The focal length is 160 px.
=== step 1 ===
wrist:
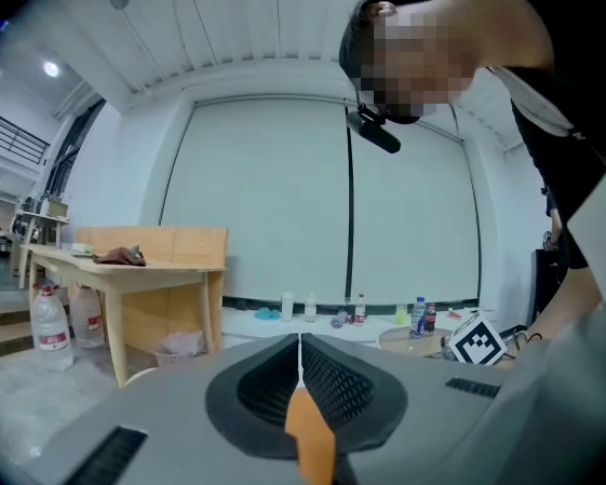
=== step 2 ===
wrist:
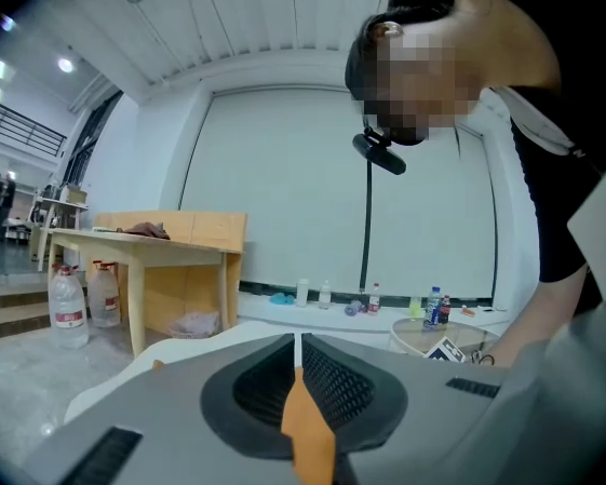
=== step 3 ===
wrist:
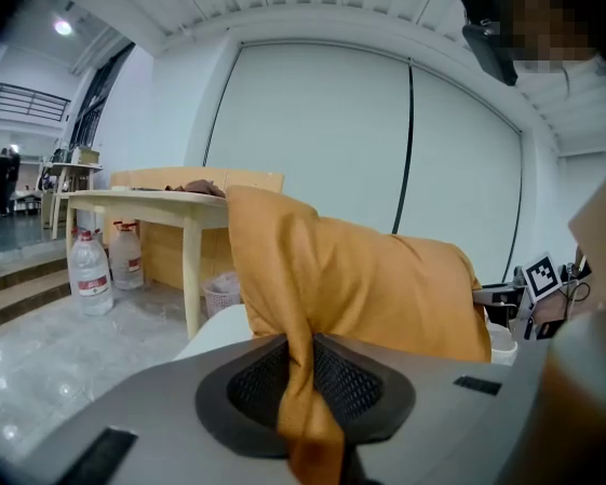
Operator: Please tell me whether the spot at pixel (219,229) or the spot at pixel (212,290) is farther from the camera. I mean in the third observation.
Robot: spot at pixel (219,229)
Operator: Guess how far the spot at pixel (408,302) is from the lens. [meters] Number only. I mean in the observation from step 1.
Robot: 1.24
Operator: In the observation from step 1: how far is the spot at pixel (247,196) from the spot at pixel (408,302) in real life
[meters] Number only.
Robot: 1.68
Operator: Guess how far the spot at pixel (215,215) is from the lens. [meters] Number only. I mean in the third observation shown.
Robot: 0.48
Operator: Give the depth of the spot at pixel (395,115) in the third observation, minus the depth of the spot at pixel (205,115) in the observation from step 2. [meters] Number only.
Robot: -0.36
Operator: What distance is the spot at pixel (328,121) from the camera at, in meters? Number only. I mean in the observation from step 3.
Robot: 1.17
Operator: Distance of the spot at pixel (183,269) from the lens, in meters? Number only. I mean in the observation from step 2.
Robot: 1.01
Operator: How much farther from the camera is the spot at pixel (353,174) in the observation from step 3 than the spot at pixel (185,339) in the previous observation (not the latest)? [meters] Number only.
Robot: 0.86
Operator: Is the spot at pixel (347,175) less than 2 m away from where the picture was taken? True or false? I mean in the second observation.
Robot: True
